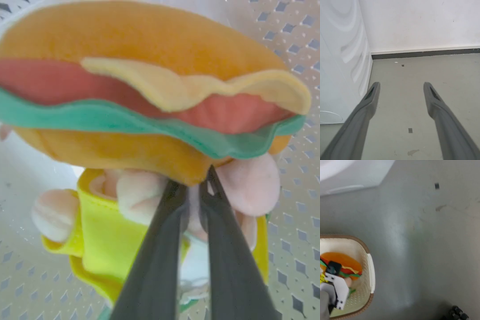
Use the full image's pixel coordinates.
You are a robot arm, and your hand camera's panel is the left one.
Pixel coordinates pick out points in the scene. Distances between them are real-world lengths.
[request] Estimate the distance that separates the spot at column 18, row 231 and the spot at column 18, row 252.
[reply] 0.018 m or so.
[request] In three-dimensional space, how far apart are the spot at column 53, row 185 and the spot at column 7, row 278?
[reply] Close to 0.079 m.
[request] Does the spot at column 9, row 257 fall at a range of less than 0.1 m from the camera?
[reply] no
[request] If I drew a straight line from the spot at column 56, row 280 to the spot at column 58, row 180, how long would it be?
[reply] Looks like 0.083 m.
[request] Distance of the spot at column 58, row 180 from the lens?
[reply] 0.195 m.
